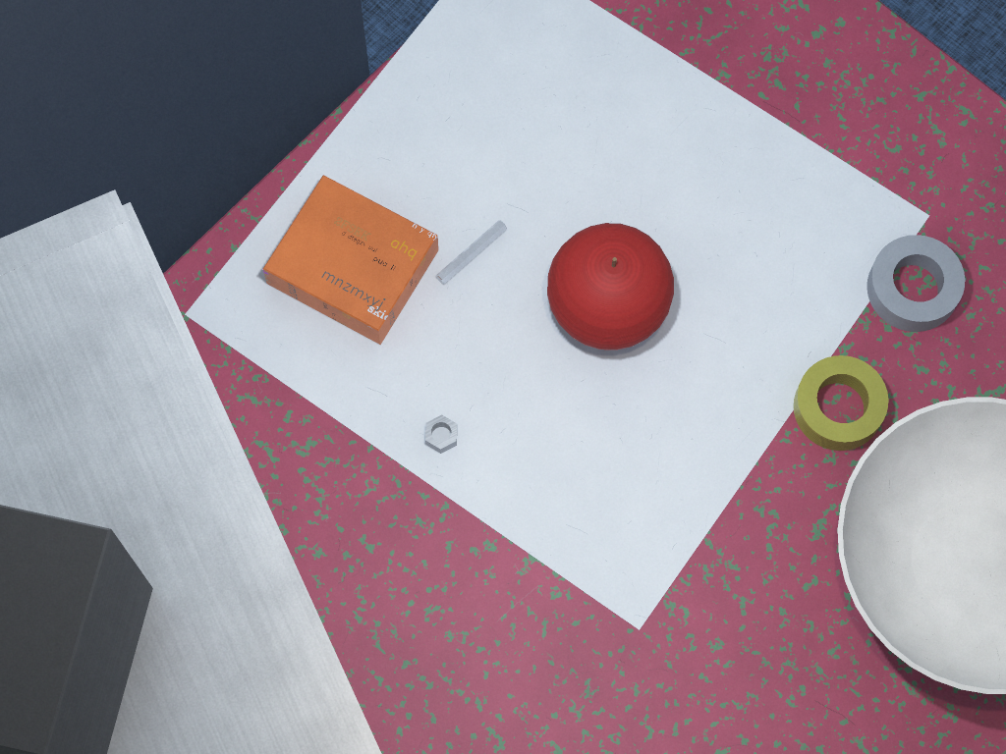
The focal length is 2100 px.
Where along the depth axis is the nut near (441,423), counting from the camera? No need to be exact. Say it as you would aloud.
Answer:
four feet
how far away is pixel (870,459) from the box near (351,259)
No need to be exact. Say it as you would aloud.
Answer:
one foot
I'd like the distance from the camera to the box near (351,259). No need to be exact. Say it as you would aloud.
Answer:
four feet
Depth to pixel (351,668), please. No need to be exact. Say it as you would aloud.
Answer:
four feet
